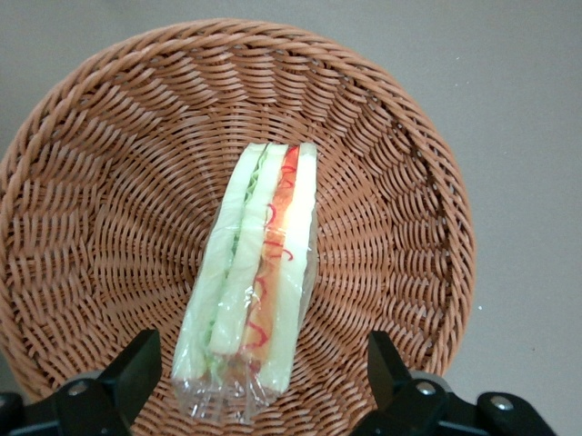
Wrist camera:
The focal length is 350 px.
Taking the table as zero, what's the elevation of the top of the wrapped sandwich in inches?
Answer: It reaches 5.2 inches.
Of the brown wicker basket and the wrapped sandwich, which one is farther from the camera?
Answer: The brown wicker basket sits farther back.
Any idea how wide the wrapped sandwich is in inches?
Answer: Looks like 2.2 inches.
